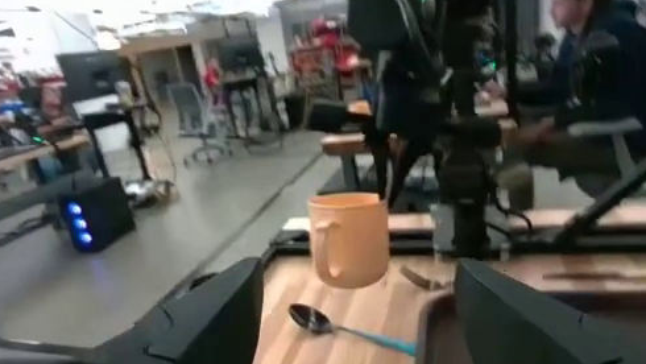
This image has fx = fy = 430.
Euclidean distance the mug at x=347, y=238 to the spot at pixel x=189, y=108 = 5.5 metres
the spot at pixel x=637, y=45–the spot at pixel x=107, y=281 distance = 3.2 metres
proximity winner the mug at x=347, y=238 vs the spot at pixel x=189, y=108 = The mug at x=347, y=238
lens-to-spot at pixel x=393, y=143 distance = 0.4 metres
